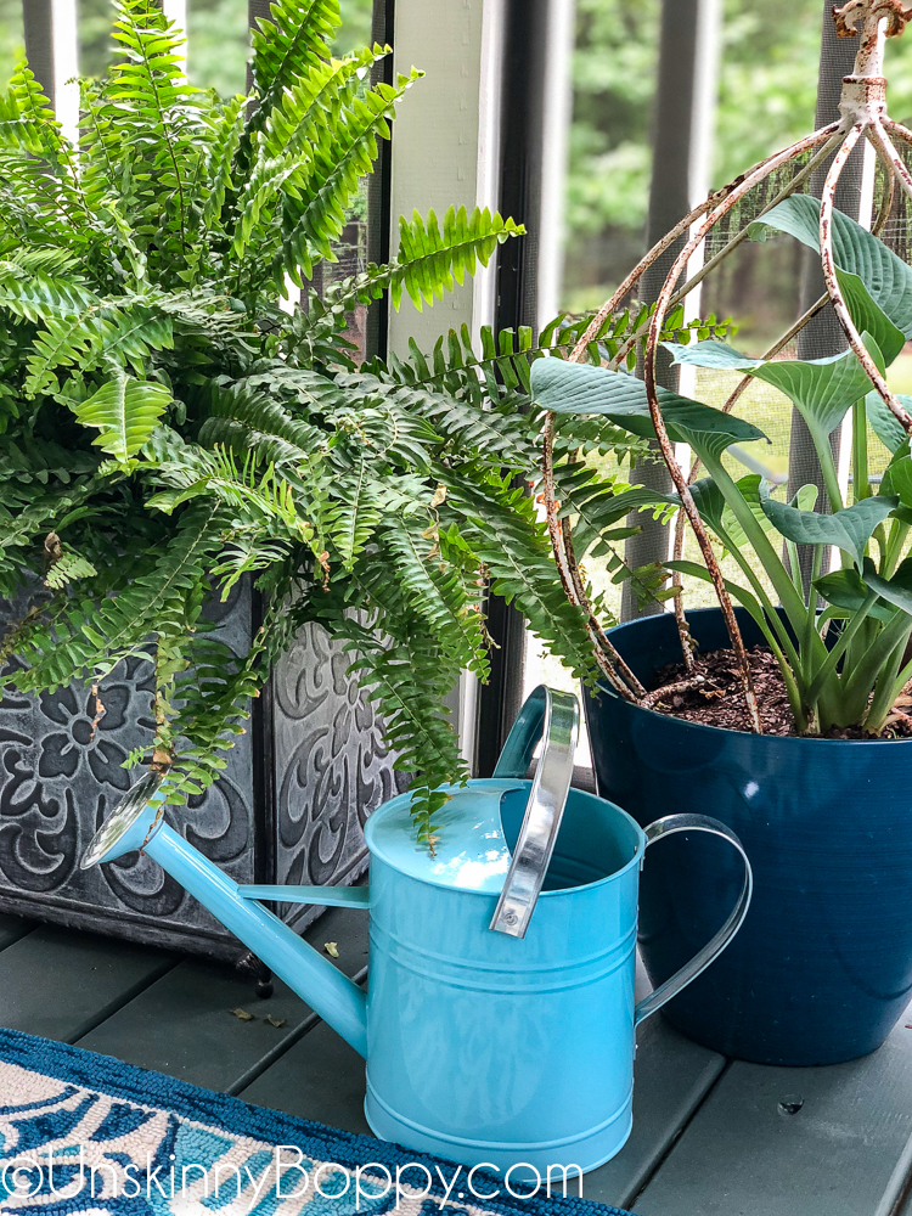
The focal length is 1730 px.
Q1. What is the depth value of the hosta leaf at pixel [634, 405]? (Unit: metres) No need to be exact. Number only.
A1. 1.11

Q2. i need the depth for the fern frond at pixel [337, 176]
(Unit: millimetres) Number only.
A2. 1206

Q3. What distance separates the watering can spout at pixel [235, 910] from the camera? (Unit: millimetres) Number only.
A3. 1185

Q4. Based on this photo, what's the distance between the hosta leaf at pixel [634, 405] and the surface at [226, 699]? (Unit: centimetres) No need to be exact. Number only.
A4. 33

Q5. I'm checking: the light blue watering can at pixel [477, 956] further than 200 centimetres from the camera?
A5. No

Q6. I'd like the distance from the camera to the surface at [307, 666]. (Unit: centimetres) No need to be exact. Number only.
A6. 134

